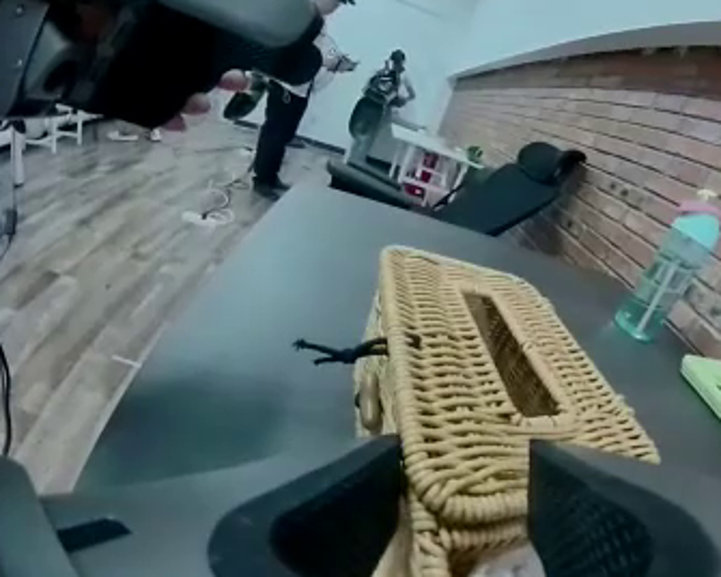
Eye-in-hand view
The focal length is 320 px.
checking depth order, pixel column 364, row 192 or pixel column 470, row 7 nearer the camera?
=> pixel column 364, row 192
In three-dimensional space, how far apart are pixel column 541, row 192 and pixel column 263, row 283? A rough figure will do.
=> 90 centimeters
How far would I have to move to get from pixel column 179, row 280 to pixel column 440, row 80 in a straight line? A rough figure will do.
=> 400 centimeters
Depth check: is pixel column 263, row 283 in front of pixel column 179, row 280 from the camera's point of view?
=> yes
